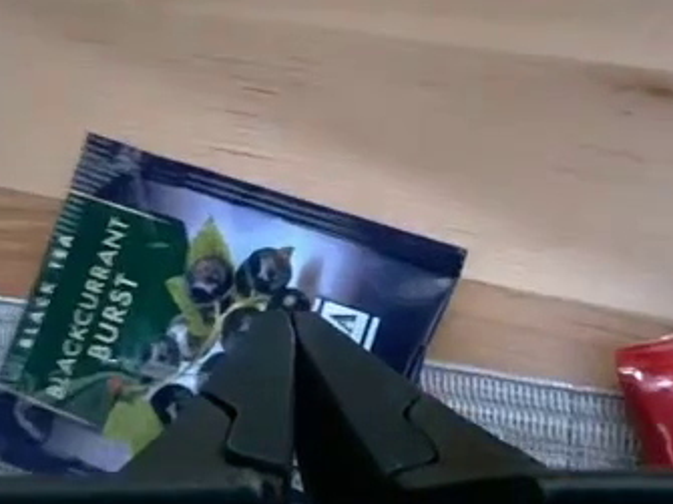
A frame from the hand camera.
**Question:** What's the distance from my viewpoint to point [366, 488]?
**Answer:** About 7 centimeters.

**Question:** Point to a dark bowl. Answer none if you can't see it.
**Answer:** none

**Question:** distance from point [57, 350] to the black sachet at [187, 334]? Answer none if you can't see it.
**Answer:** About 3 centimeters.

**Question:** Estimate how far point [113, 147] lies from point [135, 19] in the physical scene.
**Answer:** About 3 centimeters.

